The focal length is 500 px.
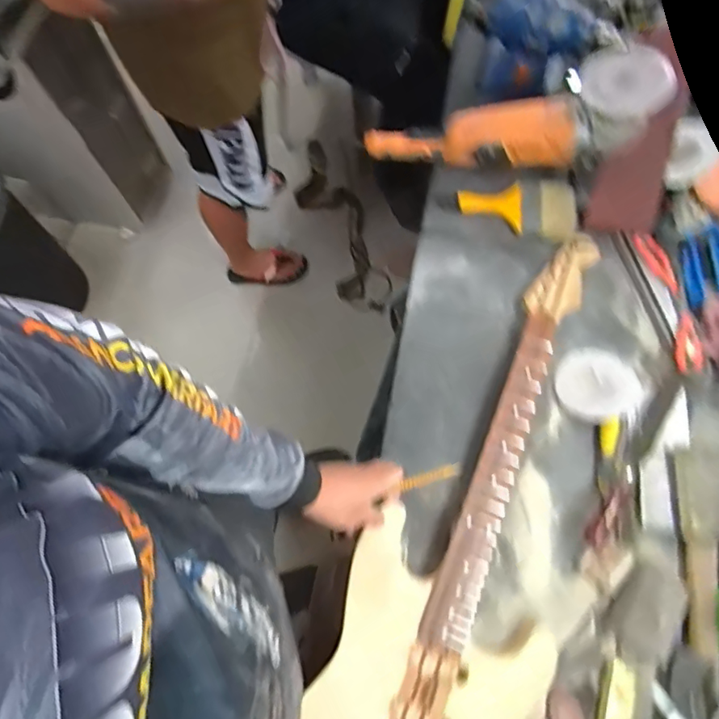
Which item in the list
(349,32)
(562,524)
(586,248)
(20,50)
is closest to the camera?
(562,524)

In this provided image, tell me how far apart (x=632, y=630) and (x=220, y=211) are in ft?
4.632

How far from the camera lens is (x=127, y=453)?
0.413 metres

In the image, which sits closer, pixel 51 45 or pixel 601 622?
pixel 601 622

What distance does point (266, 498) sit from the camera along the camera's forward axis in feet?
1.733

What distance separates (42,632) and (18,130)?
5.077 ft

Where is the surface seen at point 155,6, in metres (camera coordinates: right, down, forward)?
(-0.296, -0.512, 0.720)

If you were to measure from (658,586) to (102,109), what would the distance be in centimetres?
158.9

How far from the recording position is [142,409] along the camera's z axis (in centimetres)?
40.4

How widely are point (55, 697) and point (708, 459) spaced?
30.74 inches

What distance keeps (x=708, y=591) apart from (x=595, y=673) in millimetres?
177

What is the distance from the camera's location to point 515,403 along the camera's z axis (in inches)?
27.33

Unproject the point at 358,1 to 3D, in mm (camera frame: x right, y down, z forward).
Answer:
(-3, -866, 1198)

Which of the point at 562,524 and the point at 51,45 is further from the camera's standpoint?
the point at 51,45

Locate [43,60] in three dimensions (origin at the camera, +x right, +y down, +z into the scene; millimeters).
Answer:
(-698, -659, 1094)

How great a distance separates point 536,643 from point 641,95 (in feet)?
2.392

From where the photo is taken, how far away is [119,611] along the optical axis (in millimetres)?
220

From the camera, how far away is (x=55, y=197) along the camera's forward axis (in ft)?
5.087

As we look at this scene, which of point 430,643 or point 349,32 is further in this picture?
point 349,32

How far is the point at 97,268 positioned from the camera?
1654 millimetres

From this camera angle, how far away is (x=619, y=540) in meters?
0.650

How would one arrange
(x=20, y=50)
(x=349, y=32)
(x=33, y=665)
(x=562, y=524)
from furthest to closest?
(x=349, y=32), (x=20, y=50), (x=562, y=524), (x=33, y=665)

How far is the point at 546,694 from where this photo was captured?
594mm
